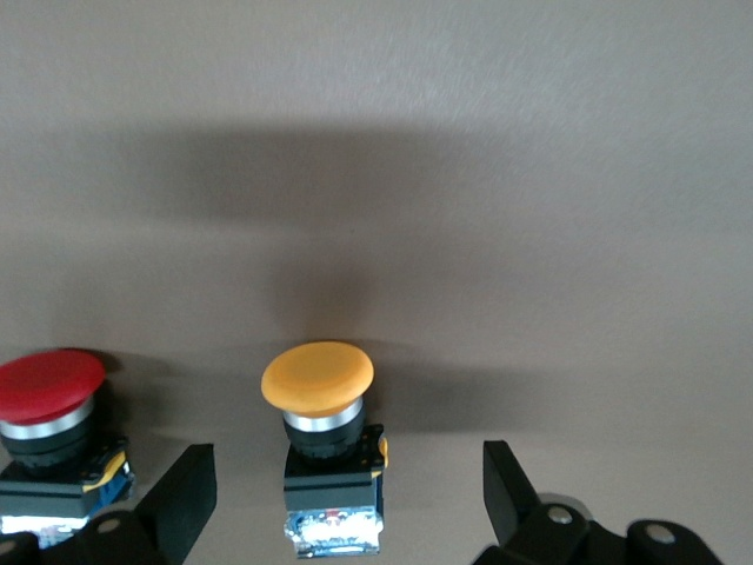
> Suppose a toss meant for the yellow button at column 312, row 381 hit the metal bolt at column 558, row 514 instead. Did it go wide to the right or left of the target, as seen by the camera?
right
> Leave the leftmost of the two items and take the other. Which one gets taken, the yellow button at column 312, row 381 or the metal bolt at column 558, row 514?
the metal bolt
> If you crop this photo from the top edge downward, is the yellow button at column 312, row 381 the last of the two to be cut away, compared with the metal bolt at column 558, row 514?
no
